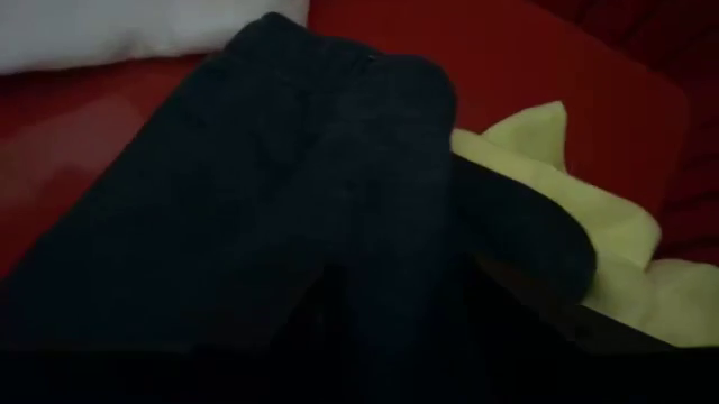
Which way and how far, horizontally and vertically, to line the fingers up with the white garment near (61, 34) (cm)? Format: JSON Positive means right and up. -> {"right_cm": -16.5, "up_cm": 7.2}
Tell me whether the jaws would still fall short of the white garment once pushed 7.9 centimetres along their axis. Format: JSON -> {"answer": true}
